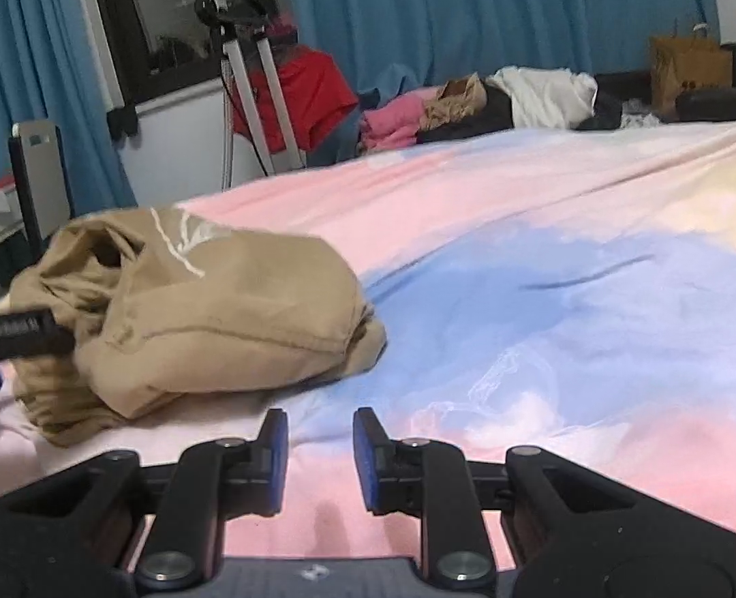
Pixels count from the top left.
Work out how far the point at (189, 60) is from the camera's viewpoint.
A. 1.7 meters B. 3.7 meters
A
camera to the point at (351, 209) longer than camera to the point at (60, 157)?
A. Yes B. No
B
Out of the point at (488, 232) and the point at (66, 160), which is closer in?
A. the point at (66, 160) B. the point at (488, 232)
B
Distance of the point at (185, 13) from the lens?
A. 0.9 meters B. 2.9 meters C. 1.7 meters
C
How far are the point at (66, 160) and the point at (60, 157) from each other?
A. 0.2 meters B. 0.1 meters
A
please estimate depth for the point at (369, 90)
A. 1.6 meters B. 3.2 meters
A
